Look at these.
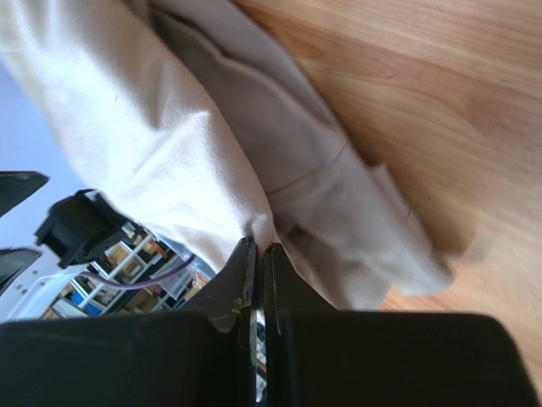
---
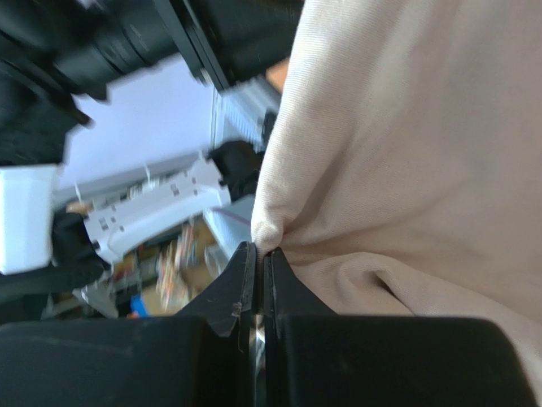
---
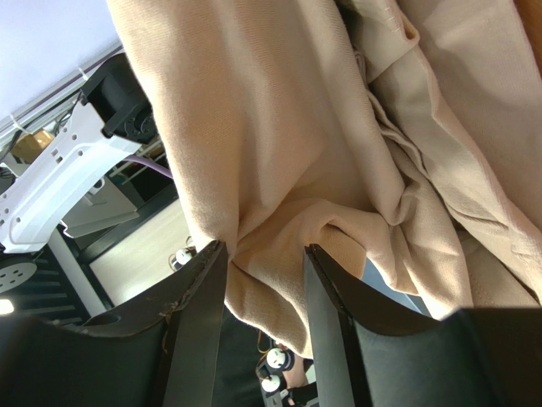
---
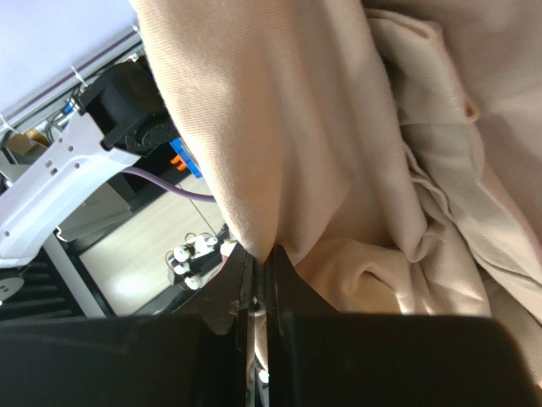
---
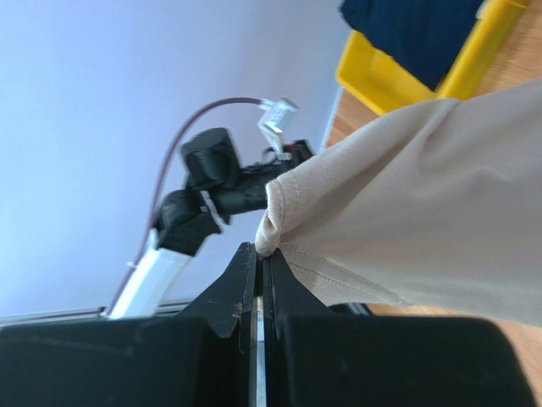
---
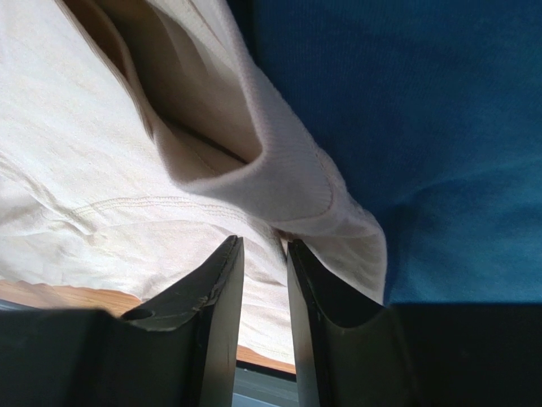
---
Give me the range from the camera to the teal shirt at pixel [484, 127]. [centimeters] roughly 8.3 centimeters
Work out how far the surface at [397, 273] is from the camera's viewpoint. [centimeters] roughly 12.9 centimeters
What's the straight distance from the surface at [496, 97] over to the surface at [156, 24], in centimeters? roughly 9.3 centimeters
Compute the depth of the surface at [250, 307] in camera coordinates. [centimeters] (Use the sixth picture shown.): roughly 29.1 centimeters
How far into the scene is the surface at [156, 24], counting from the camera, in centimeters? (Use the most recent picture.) roughly 10.7 centimeters
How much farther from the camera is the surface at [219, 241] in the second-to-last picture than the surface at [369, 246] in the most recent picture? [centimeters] 85.4 centimeters
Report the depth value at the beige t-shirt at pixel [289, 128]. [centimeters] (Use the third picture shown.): roughly 14.9 centimeters
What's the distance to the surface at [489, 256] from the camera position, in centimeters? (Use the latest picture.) roughly 10.9 centimeters
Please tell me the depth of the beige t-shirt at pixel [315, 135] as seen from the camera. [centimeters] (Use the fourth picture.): roughly 12.4 centimeters
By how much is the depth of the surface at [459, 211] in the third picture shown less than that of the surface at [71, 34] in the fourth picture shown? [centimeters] 45.7 centimeters
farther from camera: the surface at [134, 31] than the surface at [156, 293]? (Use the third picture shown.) yes
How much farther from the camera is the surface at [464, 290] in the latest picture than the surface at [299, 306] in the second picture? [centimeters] 3.8 centimeters
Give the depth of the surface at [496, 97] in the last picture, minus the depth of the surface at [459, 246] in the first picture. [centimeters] -8.5 centimeters
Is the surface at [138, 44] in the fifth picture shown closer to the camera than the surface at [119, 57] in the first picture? no
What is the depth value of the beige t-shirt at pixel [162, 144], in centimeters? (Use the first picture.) roughly 15.6 centimeters
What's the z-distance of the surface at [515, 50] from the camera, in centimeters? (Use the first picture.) roughly 9.0 centimeters
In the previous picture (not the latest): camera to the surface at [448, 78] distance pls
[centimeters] roughly 45.3 centimeters
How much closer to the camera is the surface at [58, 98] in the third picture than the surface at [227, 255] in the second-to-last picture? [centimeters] 29.9 centimeters
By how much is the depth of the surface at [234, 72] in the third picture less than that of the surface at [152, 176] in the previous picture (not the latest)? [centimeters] 64.5 centimeters
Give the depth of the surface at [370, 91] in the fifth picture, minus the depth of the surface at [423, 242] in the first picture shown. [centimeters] 45.2 centimeters
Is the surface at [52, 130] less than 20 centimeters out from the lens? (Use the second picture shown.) no
